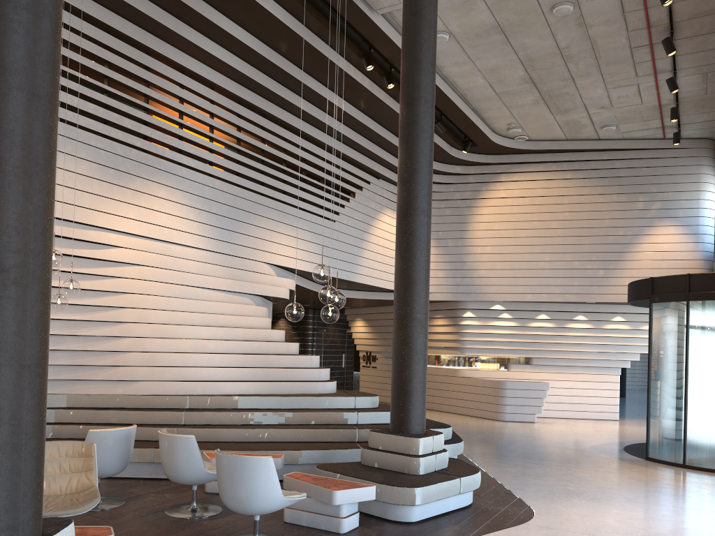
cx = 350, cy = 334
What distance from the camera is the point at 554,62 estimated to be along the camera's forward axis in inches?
380

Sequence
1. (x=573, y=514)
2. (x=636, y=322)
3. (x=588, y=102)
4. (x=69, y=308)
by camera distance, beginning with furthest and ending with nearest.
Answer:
(x=636, y=322) → (x=588, y=102) → (x=69, y=308) → (x=573, y=514)

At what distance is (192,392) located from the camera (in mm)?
7860

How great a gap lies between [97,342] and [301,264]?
4.15 metres

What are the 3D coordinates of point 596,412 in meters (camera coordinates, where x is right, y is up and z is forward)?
(5.92, -1.86, 14.80)

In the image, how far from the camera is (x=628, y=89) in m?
10.6

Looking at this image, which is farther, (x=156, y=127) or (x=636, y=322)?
(x=636, y=322)

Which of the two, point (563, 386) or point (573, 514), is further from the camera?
point (563, 386)

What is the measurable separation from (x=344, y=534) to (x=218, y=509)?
1367mm

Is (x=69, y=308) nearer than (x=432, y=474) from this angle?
No

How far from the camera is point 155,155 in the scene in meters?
7.92

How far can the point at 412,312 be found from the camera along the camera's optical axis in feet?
20.9

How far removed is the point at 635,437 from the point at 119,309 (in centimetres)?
965

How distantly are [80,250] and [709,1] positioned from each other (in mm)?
8395

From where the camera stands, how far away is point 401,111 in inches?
256

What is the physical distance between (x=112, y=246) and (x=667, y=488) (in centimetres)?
725

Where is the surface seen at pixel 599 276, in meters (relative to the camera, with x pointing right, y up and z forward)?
(5.38, 1.25, 13.30)

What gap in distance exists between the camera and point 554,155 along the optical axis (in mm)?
13428

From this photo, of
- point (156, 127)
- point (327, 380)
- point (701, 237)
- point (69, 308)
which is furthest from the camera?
point (701, 237)

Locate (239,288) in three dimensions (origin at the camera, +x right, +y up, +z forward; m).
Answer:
(-1.65, 0.69, 9.19)

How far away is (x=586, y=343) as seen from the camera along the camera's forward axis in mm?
14949

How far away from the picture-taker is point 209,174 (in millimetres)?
8730

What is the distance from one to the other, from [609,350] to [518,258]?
318 cm
